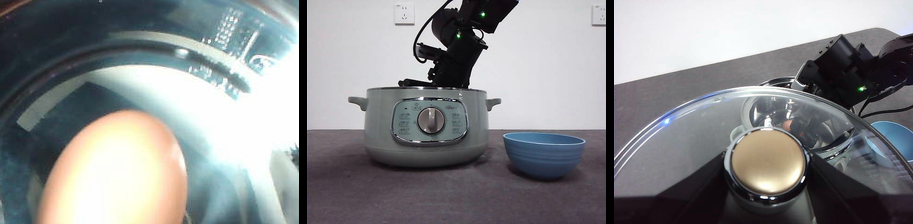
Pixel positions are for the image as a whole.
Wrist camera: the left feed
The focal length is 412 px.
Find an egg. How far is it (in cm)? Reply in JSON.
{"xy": [112, 203], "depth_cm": 10.5}
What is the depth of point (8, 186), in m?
0.163
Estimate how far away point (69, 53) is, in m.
0.177
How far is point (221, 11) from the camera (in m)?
0.162
